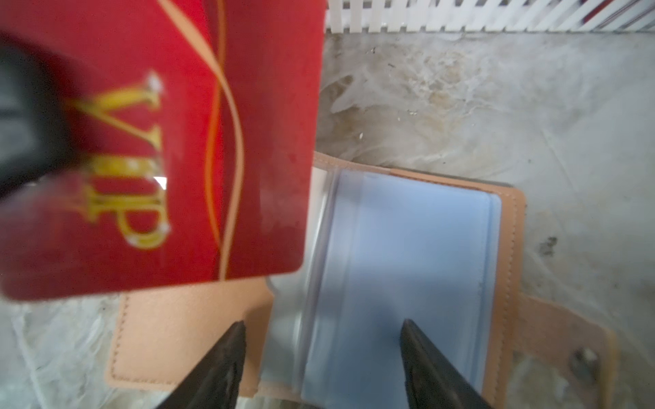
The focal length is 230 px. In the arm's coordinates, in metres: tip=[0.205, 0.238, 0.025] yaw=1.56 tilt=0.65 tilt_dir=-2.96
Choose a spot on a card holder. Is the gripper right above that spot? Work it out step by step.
Card holder: at (408, 265)
Where the gripper would land: (325, 331)
Error right in the image: about 0.036 m
Error up in the image: about 0.026 m
Image right, in the arm's axes = (cos(yaw), sin(yaw)) = (cos(1.56), sin(1.56)) = (0.011, 1.000)
Image up, in the arm's axes = (-sin(yaw), cos(yaw)) = (-1.000, 0.011)
Move = error right * image right + error up * image up = 0.036 * (0.011, 1.000) + 0.026 * (-1.000, 0.011) = (-0.026, 0.036) m
Goal = tip + move = (0.205, 0.238) + (-0.026, 0.036) = (0.179, 0.274) m
Distance to move = sqrt((-0.026)^2 + 0.036^2) = 0.044 m
Lined up (within 0.02 m)? 0.044 >= 0.02, so no
